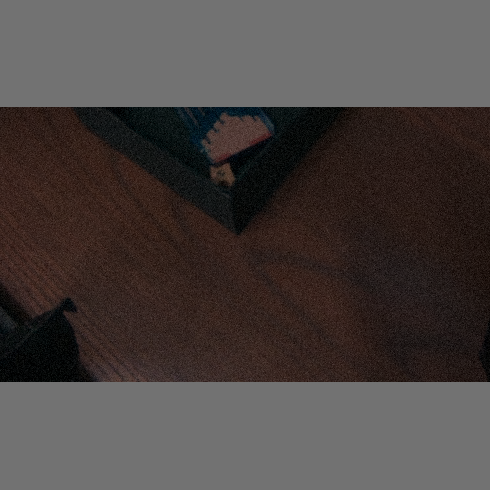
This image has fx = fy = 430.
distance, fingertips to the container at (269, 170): 279mm.
